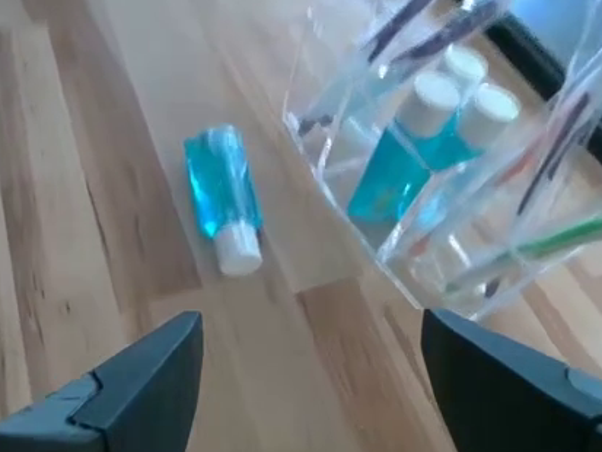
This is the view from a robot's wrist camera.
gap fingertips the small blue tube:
155 millimeters
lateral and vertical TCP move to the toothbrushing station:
84 millimeters to the right, 24 millimeters up
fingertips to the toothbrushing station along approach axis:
118 millimeters
